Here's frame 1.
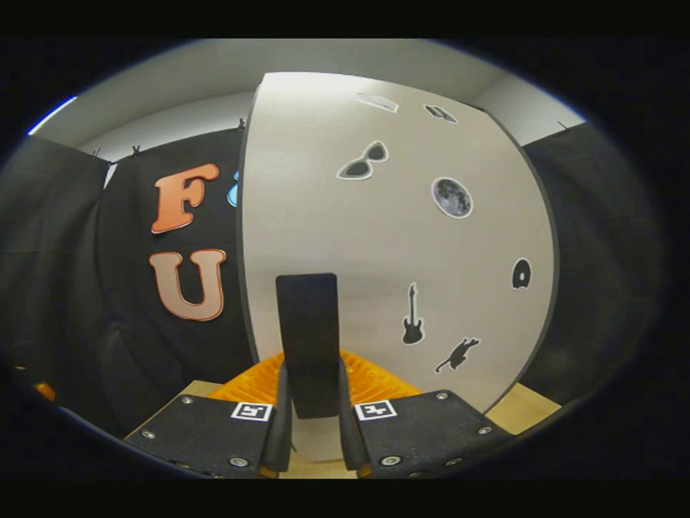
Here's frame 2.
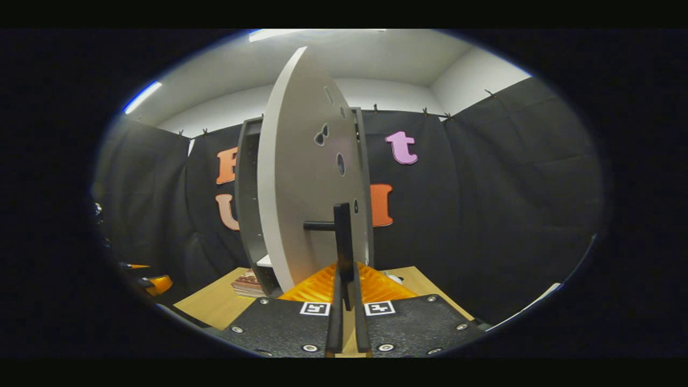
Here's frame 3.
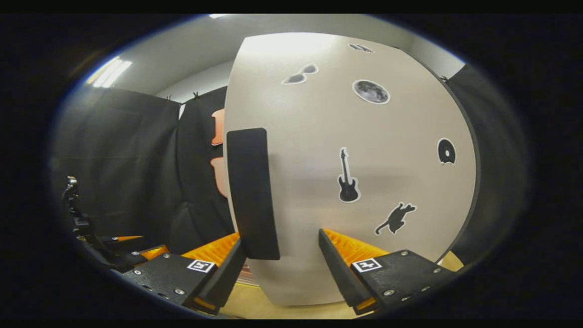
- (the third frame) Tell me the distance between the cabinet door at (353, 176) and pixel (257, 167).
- roughly 9.2 cm
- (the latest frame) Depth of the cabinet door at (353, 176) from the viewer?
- roughly 14.7 cm
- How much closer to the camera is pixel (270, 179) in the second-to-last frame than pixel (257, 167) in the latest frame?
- 2.6 cm
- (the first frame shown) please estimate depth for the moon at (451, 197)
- roughly 19.7 cm
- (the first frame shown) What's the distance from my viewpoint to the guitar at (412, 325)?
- roughly 18.8 cm
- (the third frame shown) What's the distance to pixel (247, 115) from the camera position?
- roughly 16.1 cm
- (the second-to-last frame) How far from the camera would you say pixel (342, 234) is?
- roughly 11.4 cm
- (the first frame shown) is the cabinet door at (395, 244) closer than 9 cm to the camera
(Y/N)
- N
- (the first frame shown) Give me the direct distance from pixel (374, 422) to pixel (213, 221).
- roughly 80.1 cm
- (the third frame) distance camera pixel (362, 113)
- roughly 14.9 cm
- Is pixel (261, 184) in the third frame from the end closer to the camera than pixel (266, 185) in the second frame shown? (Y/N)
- N
